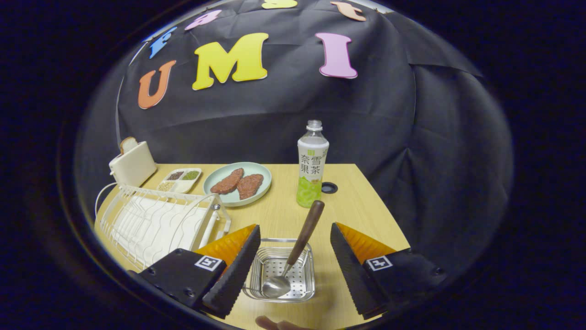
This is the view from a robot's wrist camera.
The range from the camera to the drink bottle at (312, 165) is 10.3 in.
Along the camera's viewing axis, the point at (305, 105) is 20.4 in out.
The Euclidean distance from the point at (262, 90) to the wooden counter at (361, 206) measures 21.9 in.
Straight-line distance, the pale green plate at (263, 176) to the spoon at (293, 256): 12.5 in.
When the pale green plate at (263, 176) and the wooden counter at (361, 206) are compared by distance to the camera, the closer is the wooden counter.
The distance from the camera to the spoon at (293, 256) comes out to 5.0 in.
